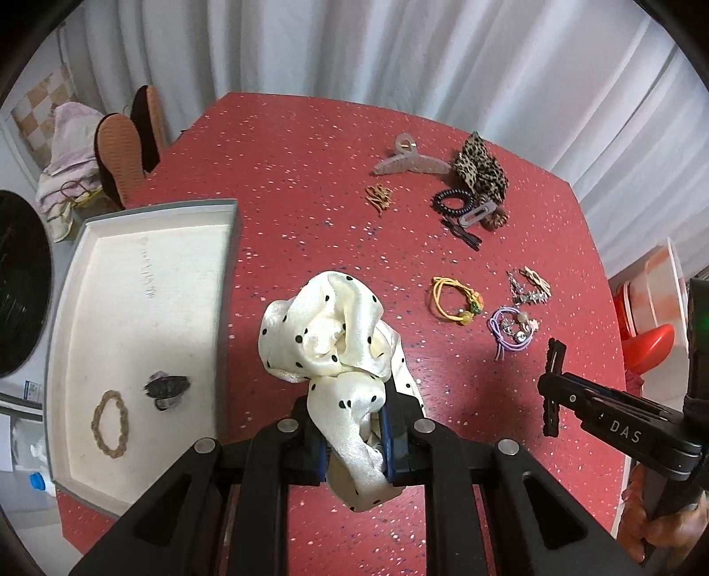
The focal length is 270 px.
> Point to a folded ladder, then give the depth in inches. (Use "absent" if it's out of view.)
absent
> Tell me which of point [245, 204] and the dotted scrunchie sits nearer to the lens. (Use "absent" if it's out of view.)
the dotted scrunchie
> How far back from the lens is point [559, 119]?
14.3 inches
